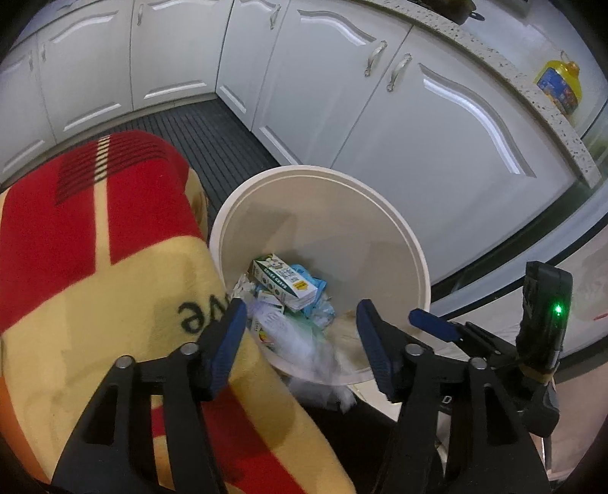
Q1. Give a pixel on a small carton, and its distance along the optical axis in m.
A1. column 285, row 279, 0.389 m

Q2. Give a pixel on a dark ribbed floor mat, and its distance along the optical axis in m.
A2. column 213, row 140, 0.893 m

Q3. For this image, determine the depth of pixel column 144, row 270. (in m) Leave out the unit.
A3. 0.111

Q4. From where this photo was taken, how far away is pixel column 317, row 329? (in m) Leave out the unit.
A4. 0.398

